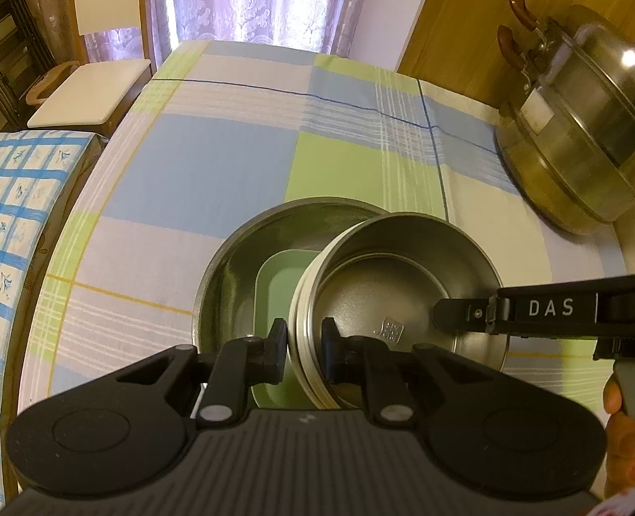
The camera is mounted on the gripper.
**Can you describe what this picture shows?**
A black gripper reaches toward metal bowls and a pale green dish stacked together on a table with a checked cloth, with metal pots to the right and a chair near a curtained window behind.

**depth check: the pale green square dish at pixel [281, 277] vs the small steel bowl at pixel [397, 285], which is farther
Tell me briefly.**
Farther: the pale green square dish

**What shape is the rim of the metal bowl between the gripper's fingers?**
Round

